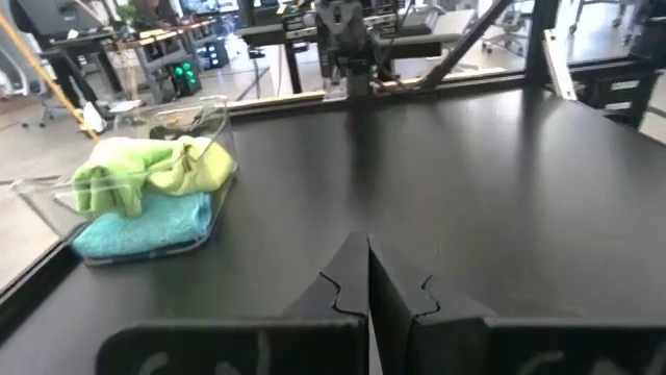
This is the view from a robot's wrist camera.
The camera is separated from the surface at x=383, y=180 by 46.4cm.
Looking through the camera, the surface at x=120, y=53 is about 423.3cm away.
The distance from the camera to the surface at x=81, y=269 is 38.5cm.
